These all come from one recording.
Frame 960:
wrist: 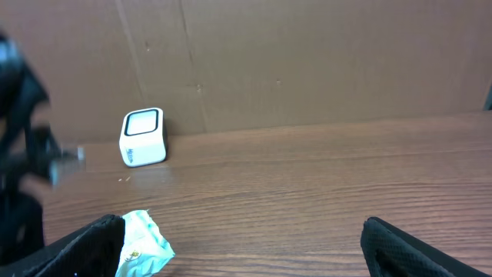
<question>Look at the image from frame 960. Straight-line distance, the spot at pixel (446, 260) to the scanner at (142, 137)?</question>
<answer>My estimate is 0.522 m.</answer>
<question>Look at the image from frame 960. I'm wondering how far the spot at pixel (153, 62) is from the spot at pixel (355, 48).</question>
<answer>Roughly 0.457 m.</answer>
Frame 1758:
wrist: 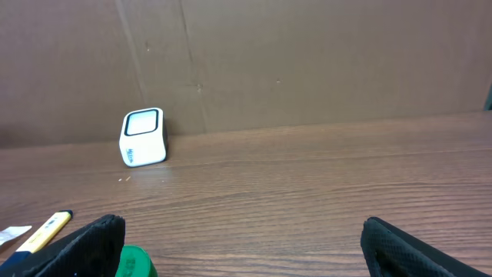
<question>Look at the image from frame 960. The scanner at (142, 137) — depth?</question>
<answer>Maybe 0.514 m.</answer>
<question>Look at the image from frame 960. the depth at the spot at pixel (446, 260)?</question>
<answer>0.061 m.</answer>
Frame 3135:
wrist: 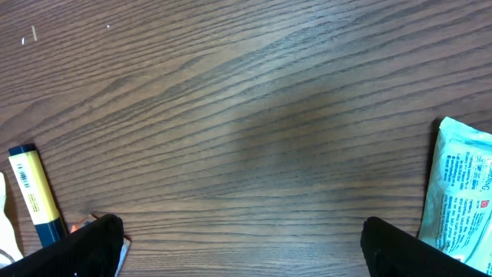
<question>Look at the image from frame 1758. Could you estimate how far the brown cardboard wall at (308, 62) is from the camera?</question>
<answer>0.556 m from the camera.</answer>
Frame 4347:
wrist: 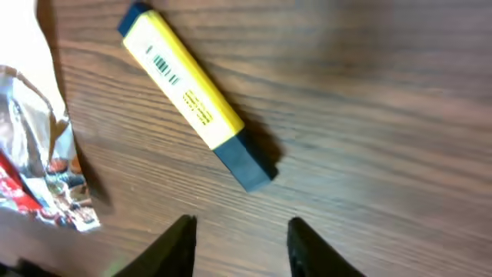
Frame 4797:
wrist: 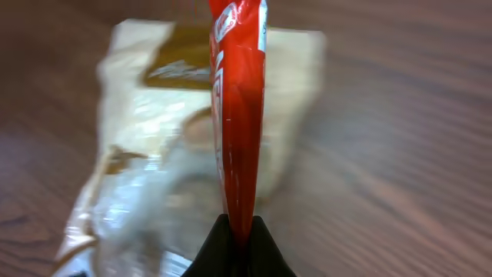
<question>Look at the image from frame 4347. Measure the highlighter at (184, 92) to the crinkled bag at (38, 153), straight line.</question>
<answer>Around 0.144 m.</answer>
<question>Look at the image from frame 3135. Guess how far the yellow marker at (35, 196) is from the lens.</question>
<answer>Maybe 0.250 m.</answer>
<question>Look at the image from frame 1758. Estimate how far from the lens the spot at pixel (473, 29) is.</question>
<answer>0.499 m from the camera.</answer>
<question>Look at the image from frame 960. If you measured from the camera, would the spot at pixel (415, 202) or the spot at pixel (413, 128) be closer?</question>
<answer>The spot at pixel (415, 202) is nearer.</answer>
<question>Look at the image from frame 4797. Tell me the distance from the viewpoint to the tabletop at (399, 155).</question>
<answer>It's 0.165 m away.</answer>
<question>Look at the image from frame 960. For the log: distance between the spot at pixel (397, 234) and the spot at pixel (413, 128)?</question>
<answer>Around 0.562 m.</answer>
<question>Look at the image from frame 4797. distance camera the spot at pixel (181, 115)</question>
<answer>About 0.176 m from the camera.</answer>
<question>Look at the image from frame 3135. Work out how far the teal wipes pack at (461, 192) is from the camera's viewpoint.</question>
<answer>I'd estimate 0.157 m.</answer>
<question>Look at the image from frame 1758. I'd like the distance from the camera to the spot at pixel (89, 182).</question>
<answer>0.497 m or so.</answer>
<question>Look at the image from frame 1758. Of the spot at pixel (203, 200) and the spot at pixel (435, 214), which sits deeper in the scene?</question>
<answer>The spot at pixel (203, 200) is more distant.</answer>
